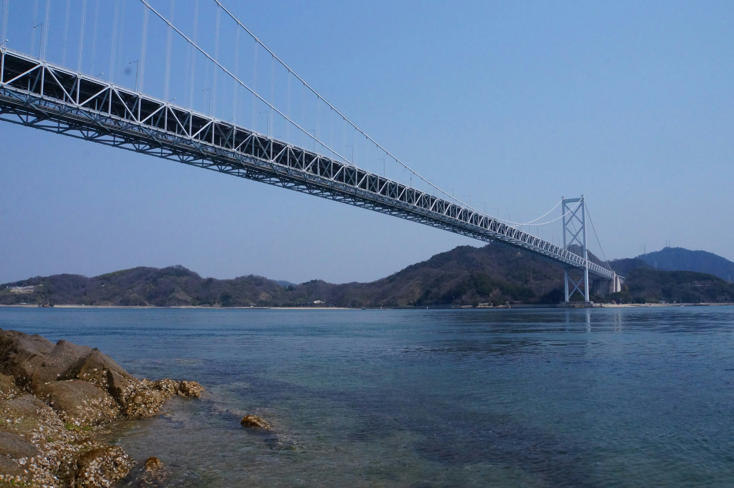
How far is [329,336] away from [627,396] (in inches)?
803

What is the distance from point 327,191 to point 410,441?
27.6 meters

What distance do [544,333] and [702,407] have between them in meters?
18.9

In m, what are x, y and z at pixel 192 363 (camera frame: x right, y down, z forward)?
(-5.57, 3.80, 16.80)

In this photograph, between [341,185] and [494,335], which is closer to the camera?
[494,335]

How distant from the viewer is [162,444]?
7141mm

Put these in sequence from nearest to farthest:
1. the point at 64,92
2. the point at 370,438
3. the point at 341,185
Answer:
the point at 370,438 < the point at 64,92 < the point at 341,185

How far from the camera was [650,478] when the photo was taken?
5.82 m

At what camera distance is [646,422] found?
27.3 feet

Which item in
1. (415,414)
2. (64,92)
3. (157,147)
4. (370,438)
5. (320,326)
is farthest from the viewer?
(320,326)

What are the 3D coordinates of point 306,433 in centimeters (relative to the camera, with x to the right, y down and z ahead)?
(-89, 278, 775)

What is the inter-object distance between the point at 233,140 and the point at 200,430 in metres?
20.7

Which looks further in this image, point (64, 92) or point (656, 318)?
point (656, 318)

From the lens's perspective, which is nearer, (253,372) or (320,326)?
(253,372)

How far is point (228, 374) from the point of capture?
1422 centimetres

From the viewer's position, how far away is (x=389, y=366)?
1546cm

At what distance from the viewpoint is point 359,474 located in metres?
5.92

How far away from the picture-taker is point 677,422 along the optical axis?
27.1ft

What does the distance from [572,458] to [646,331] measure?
1005 inches

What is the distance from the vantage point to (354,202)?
37.2 meters

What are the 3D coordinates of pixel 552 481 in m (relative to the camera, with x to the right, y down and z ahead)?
(1.99, 2.54, 5.67)

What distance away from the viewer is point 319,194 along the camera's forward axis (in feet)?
112

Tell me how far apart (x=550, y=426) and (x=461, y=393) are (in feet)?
9.70
